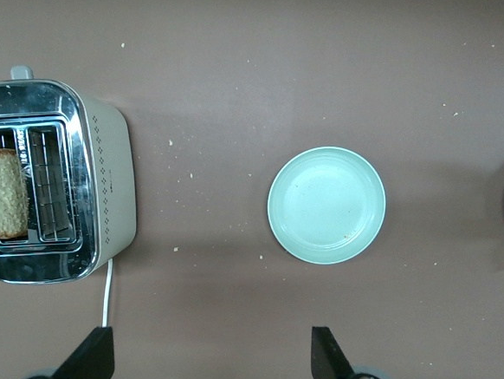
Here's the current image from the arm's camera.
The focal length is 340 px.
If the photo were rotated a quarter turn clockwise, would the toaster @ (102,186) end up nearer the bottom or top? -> top
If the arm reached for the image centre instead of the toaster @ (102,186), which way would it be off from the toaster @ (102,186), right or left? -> right
